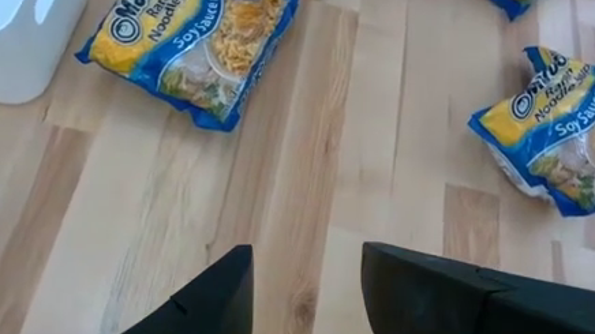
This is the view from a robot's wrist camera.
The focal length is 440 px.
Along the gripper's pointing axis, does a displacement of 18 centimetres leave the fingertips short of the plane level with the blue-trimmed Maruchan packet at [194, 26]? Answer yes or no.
Yes.
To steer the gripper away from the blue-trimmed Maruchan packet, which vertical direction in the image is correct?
Down.
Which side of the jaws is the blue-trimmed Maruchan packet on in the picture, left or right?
Left.
